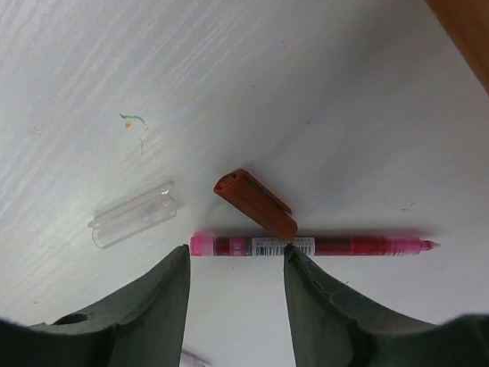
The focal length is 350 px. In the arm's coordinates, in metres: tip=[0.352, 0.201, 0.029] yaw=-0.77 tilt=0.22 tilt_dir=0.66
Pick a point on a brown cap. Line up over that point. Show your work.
Brown cap: pixel (237, 187)
Going straight down, the gripper lands at: (235, 222)
Offset right in the picture ≈ 0.000 m
Offset up in the picture ≈ 0.025 m
Picture right, in the arm's axes = (cos(yaw), sin(yaw)) = (cos(-0.77), sin(-0.77)) = (0.718, -0.696)
Picture up, in the arm's axes = (-sin(yaw), cos(yaw)) = (0.696, 0.718)
Move = offset right × picture right + offset up × picture up = 0.000 × (0.718, -0.696) + 0.025 × (0.696, 0.718) = (0.017, 0.018) m
New position = tip + move = (0.352, 0.201) + (0.017, 0.018) = (0.369, 0.219) m
Distance to move = √(0.017² + 0.018²) = 0.025 m
Already lined up (within 0.02 m)? 0.025 ≥ 0.02, so no
